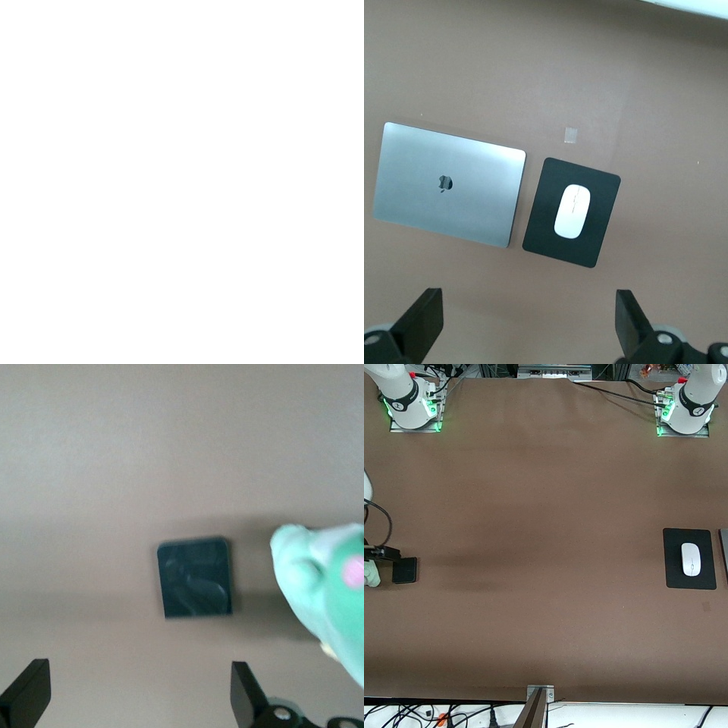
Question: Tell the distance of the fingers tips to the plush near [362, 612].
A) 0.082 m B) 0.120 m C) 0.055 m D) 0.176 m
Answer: B

